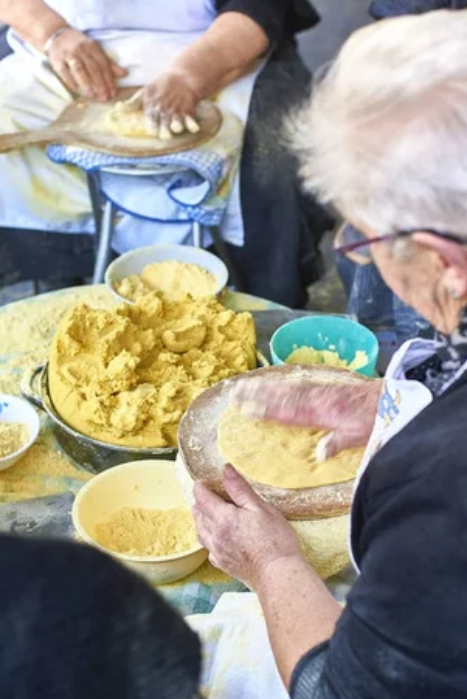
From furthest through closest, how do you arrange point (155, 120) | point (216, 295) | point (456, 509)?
point (155, 120)
point (216, 295)
point (456, 509)

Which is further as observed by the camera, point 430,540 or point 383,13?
point 383,13

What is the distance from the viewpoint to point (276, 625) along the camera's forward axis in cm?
137

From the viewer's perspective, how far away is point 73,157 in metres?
2.72

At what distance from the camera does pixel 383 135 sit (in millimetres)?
1181

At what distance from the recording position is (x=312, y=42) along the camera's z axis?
19.1 feet

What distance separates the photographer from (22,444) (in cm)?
191

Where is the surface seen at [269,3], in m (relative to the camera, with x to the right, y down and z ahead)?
(0.11, -1.11, 3.16)

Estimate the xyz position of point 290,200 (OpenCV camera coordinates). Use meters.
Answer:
(0.18, -0.46, 3.01)

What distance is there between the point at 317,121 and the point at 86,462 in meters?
0.89

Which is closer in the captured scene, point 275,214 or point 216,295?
point 216,295

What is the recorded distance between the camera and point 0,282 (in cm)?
322

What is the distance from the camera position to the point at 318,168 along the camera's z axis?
4.25 feet

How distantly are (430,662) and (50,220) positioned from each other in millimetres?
2250

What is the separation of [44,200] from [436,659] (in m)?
2.24

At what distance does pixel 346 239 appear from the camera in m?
1.30

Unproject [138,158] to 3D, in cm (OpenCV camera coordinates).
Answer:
(-26, -52, 270)

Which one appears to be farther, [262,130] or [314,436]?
[262,130]

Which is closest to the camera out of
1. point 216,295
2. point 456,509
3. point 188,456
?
point 456,509

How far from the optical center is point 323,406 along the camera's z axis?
5.57 ft

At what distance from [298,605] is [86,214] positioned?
1.96 meters

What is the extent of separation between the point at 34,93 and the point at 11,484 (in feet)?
5.23

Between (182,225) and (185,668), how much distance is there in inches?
85.5
